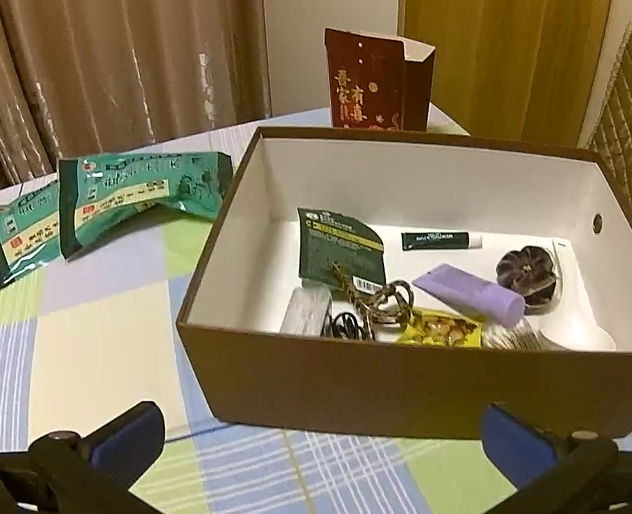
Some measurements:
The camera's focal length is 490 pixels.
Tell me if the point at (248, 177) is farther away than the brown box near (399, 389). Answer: yes
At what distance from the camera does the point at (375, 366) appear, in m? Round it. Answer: I'd estimate 0.28 metres.
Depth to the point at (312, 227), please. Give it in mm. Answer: I'd estimate 464 millimetres.
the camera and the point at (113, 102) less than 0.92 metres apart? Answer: no
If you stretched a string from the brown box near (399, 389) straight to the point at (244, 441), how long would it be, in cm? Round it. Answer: About 13 centimetres apart.
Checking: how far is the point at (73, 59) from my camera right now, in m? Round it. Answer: Estimated at 1.25 metres.
